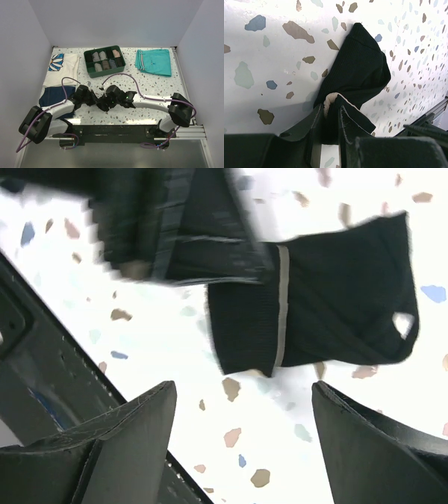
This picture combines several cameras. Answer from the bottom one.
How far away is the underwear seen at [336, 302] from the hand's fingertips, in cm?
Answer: Roughly 9.1 cm.
